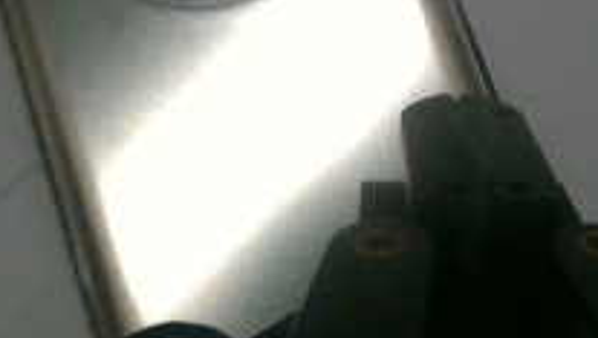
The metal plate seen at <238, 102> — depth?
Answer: approximately 12.6 centimeters
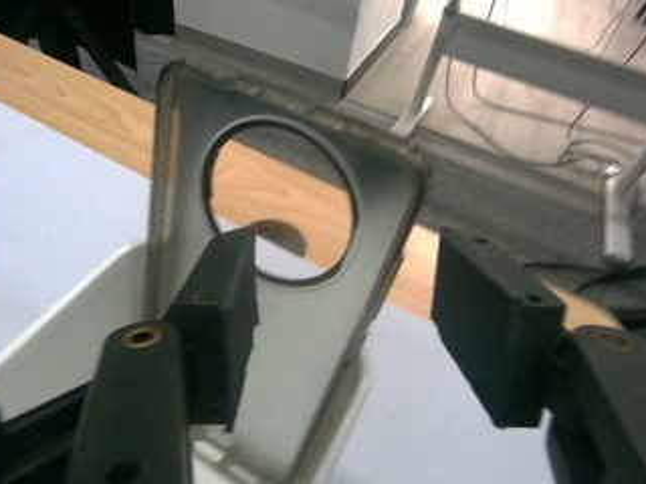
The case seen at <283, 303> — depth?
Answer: approximately 14.6 centimeters
